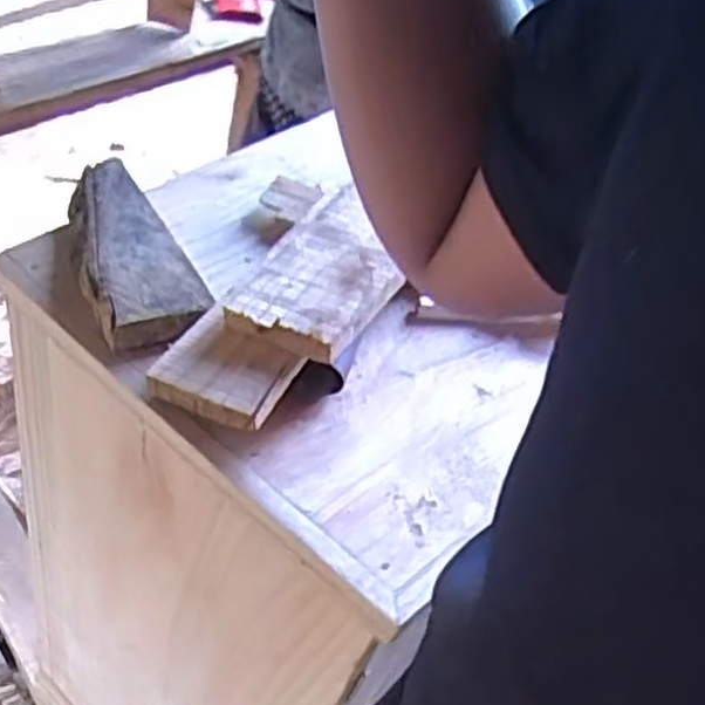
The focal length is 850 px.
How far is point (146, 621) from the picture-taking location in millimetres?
862

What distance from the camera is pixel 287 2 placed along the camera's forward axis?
1.24 metres

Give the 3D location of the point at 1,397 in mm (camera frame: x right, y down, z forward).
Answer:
(-754, 91, 1741)

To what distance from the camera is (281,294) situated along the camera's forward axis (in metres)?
0.65

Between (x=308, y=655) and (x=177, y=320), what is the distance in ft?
0.93

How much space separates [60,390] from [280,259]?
235 millimetres

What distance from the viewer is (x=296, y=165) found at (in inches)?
35.30

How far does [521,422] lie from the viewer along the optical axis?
2.263 feet

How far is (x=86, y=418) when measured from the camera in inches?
28.90

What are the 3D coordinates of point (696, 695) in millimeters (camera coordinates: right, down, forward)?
(123, 127, 333)

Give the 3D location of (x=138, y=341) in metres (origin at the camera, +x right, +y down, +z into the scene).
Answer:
(-0.170, -0.009, 0.667)

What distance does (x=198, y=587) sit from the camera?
2.413ft

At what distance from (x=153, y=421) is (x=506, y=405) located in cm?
27.1

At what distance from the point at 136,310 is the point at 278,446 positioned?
0.16m

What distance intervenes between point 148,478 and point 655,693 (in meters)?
0.47

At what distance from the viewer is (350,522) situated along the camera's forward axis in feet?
1.92

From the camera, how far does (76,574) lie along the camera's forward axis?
3.095 ft

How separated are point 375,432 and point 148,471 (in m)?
0.20
